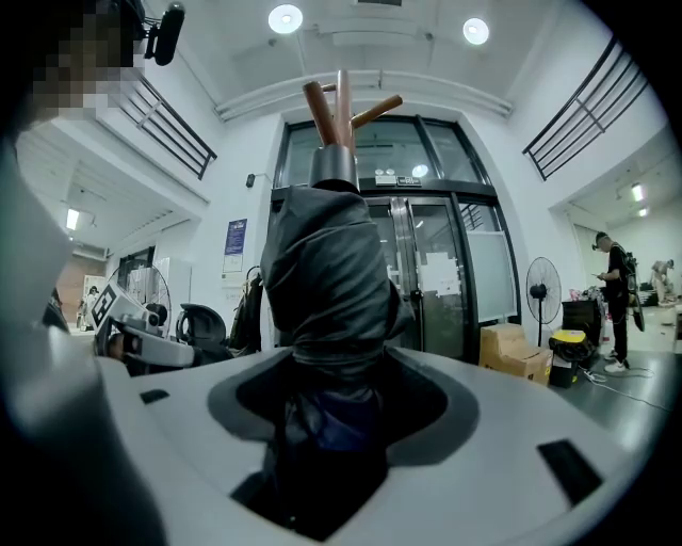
Prompt: Please report the distance between the lens and point (465, 155). [feet] Round it. Don't use digits.
Response: Seven feet

Prompt: Please report the distance between the lens and point (408, 188). [feet] Round it. Don't use digits.
Response: Six feet

Prompt: Please report the distance between the lens and point (426, 259). [feet] Round it. Don't use digits.
Response: Six feet

Prompt: Please report the distance between the lens and point (457, 287). [feet] Round it. Don't use digits.
Response: Six feet

Prompt: Please report the distance between the lens and point (268, 149). [feet] Round it. Don't use digits.
Response: Six feet

